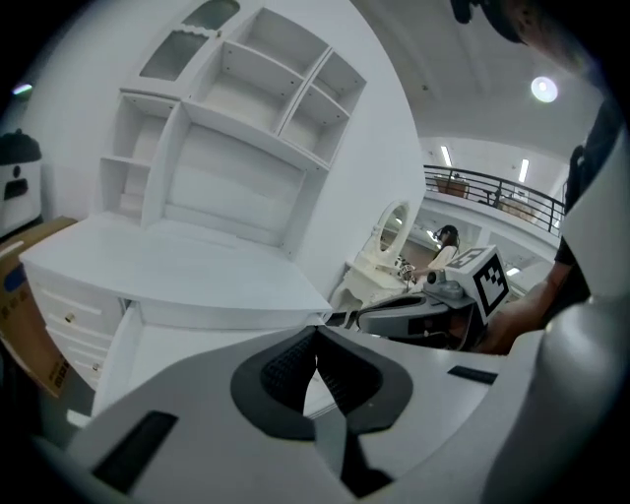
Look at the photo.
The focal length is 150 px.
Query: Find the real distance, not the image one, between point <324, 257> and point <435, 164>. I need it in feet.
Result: About 17.7 feet
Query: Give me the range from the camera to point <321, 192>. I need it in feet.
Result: About 2.3 feet
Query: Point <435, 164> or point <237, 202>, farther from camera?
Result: Point <435, 164>
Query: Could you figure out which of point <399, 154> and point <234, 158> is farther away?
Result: Point <399, 154>
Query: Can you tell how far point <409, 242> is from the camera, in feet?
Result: About 16.5 feet
